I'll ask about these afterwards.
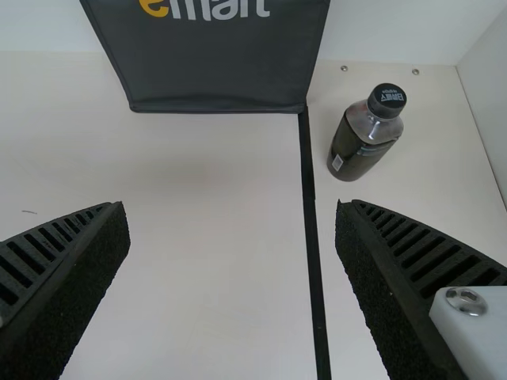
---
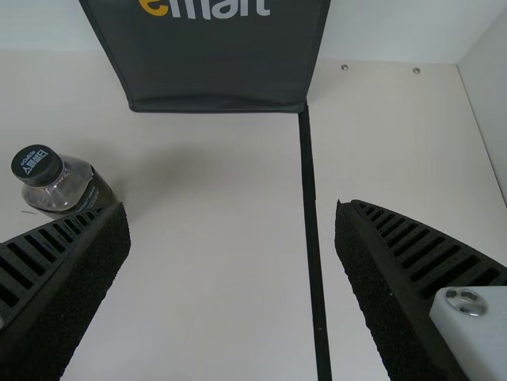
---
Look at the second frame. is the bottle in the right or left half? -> Left
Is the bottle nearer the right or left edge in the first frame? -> Right
